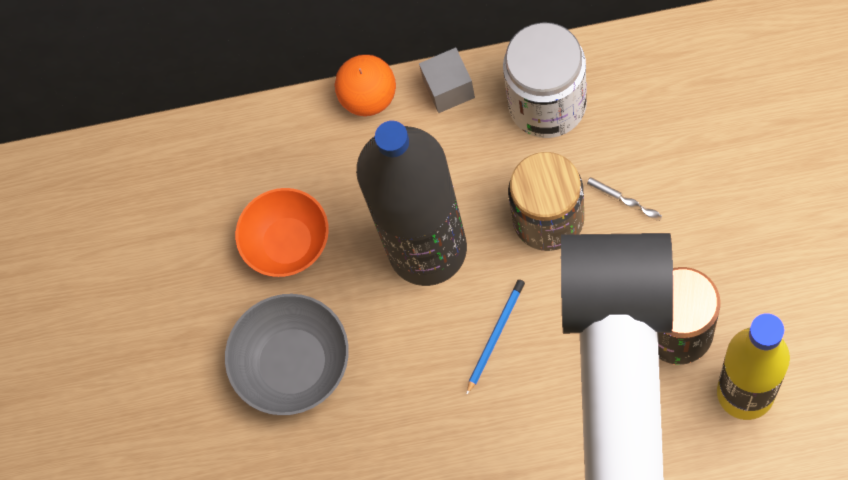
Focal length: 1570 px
Any idea how far the pencil at pixel 495,334 is from the bottle at pixel 412,203? A rough figure will do.
25 centimetres
Any idea how wide the bowl at pixel 282,232 is? A rough figure will do.
10 centimetres
i need the depth for the pencil at pixel 495,334
A rough figure will do.
167 centimetres
